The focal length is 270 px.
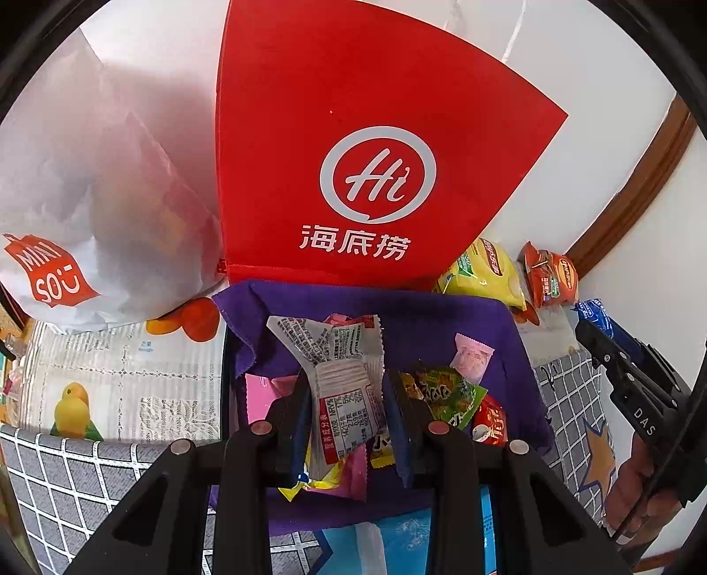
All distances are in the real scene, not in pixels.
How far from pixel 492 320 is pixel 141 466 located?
0.41m

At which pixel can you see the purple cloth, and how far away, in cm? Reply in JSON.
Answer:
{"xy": [442, 319], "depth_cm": 30.5}

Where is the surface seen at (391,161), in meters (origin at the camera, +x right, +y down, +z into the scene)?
(0.029, -0.098, 0.163)

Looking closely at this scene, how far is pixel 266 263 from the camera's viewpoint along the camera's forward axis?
0.23 metres

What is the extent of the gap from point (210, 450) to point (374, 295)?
225 mm

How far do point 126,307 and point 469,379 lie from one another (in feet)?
1.11

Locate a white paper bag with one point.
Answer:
(66, 212)

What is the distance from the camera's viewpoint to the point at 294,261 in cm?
23.7

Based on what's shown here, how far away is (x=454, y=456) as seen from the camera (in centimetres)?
6.2

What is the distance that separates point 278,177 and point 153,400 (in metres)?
0.21

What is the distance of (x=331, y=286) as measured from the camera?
0.26 meters

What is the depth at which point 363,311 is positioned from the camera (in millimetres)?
280

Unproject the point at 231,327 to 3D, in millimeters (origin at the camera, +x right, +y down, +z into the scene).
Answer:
(-96, 17, 210)

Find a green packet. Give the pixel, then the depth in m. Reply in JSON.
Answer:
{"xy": [446, 391], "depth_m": 0.220}

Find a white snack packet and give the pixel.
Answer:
[342,376]

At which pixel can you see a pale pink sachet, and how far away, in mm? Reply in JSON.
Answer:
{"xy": [472, 356], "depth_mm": 278}

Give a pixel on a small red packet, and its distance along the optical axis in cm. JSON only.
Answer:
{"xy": [490, 420], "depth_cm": 23.0}

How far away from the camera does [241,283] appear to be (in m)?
0.23

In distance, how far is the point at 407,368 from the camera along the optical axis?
0.872 ft

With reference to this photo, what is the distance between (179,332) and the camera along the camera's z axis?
8.97 inches

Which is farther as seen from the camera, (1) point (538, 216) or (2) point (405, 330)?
(1) point (538, 216)

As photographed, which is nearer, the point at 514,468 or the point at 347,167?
the point at 514,468

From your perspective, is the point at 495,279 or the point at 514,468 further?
the point at 495,279
